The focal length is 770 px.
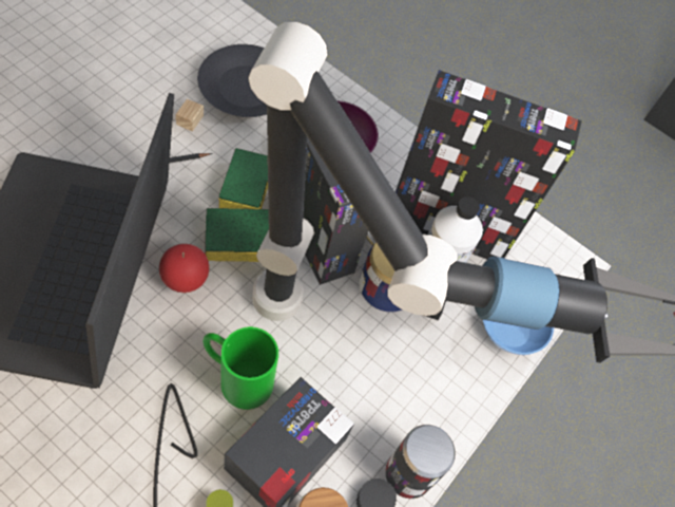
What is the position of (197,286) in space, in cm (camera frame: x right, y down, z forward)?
(-20.0, 4.8, 109.7)

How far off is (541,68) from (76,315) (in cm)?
214.8

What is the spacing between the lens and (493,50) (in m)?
2.770

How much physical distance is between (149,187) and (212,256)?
0.171 meters

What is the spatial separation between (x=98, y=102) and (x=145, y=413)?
0.544m

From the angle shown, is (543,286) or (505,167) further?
(505,167)

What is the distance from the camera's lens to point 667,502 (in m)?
2.013

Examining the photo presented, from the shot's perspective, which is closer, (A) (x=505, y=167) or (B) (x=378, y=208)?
(B) (x=378, y=208)

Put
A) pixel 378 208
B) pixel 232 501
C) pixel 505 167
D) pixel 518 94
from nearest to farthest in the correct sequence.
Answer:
pixel 378 208 → pixel 232 501 → pixel 505 167 → pixel 518 94

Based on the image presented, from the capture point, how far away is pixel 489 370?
1.130 metres

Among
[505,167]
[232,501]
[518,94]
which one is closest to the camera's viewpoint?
[232,501]

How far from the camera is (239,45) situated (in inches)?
53.39

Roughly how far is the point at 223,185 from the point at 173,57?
1.029 feet

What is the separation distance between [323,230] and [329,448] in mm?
294

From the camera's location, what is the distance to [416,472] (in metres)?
0.919

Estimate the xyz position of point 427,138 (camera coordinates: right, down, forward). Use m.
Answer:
(0.123, -0.156, 1.042)

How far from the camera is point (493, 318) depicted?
781 mm

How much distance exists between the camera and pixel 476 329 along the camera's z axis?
1161 mm

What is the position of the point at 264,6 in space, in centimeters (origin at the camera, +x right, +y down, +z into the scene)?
(-26.0, -87.4, 272.1)

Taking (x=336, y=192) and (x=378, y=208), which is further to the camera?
(x=336, y=192)

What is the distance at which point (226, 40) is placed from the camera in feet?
4.545

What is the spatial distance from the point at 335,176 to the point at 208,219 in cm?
45.0

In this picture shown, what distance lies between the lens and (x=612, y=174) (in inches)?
100.46
